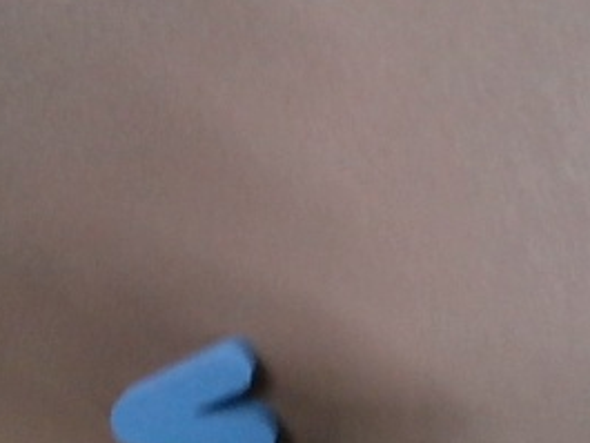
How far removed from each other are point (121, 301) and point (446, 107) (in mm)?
76

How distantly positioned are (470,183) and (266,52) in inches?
1.86

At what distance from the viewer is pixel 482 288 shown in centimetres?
17.2

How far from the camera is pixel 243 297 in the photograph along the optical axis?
175 millimetres

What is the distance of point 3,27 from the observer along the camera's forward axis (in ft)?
0.559

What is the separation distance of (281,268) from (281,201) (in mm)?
13

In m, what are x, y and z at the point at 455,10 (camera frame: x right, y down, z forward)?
(0.030, -0.040, 0.165)

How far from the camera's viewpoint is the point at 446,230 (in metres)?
0.171

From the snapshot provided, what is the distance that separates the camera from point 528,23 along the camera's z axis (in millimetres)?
164

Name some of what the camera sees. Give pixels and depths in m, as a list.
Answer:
- blue letter (208, 441): 0.173 m

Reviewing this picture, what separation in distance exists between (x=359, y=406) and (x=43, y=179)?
0.079 metres

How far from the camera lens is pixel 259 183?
0.563ft

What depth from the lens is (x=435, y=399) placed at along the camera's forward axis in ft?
0.575

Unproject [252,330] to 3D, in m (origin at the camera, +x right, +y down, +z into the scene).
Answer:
(-0.009, 0.022, 0.176)

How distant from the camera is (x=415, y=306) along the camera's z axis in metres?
0.173
